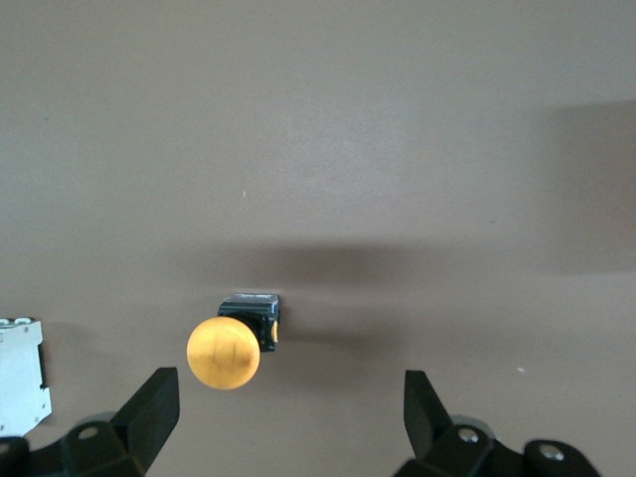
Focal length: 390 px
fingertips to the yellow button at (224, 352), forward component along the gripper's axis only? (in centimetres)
Estimated 3.5 centimetres.
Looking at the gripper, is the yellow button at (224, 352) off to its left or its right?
Left, I think.
